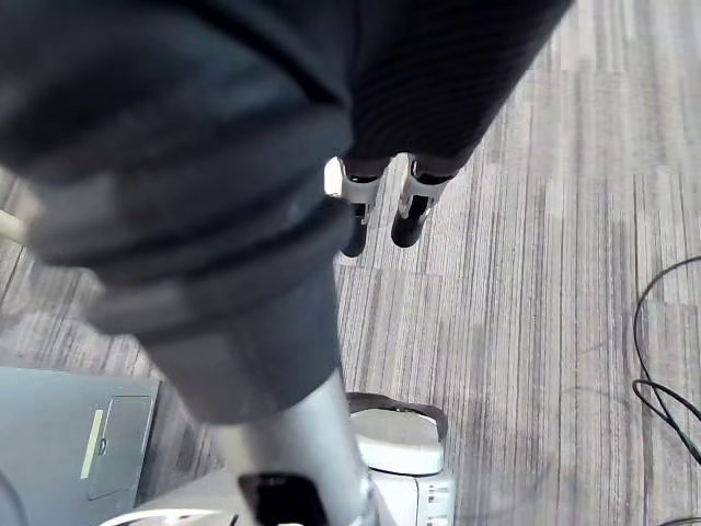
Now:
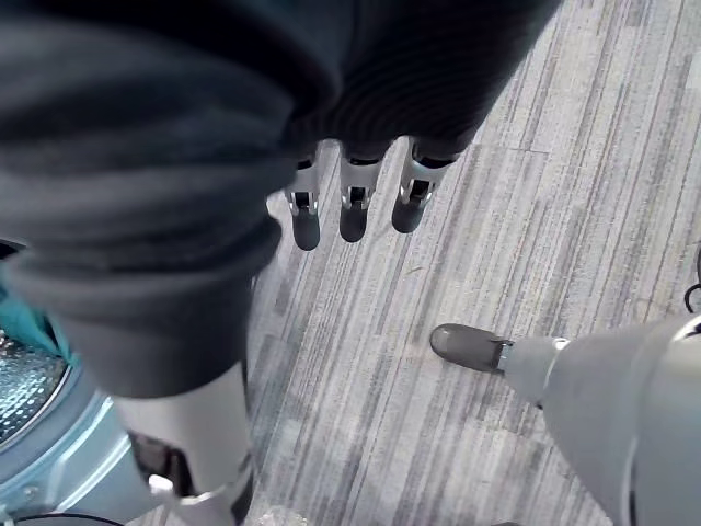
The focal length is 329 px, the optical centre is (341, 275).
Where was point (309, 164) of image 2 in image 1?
on the gripper
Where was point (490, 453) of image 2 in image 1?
out of view
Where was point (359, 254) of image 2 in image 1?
hidden
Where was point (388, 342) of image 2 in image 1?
hidden
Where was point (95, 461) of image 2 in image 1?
out of view
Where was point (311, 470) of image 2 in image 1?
out of view
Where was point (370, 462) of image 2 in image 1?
out of view
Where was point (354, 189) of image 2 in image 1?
on the gripper
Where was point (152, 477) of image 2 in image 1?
on the gripper
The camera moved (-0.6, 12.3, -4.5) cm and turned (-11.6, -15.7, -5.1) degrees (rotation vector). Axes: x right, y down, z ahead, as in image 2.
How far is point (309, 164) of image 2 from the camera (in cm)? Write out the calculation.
In image 1: it moves with the camera, so can't triangulate
Depth by eye: about 12.6 cm
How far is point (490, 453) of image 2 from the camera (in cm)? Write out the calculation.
In image 1: out of view, so can't triangulate
Depth by eye: about 54.9 cm
